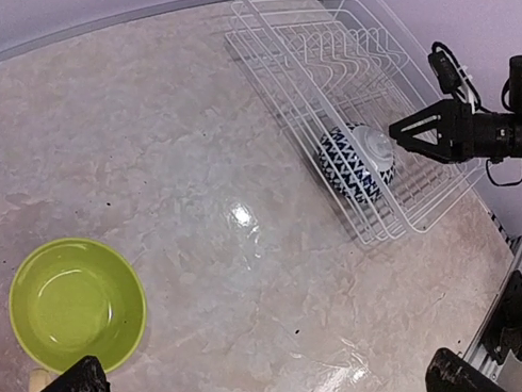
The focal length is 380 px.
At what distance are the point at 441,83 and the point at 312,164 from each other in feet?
0.681

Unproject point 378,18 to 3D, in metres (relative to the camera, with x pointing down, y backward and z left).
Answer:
(-0.377, -0.715, -0.251)

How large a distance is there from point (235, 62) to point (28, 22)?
0.314 metres

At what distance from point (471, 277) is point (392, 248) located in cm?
18.3

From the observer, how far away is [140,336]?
0.914 ft

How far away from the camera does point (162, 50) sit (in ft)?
1.634

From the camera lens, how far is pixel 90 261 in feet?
0.984

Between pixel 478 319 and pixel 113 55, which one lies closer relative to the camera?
pixel 113 55

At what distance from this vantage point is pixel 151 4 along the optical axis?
0.541 metres

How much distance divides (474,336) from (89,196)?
583 millimetres

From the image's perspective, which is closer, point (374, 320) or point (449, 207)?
point (374, 320)

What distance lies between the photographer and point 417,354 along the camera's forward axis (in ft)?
1.475

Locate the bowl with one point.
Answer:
[354,158]

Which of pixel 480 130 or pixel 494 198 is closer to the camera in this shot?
pixel 480 130

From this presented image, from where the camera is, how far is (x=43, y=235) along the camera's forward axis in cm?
33.8

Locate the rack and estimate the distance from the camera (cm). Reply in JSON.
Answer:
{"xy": [324, 42], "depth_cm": 65.6}

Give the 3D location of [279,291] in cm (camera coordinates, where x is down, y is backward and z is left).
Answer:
(10.8, -41.6, -2.1)

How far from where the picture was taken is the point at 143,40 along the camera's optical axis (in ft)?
1.616

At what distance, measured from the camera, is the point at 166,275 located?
0.375 metres
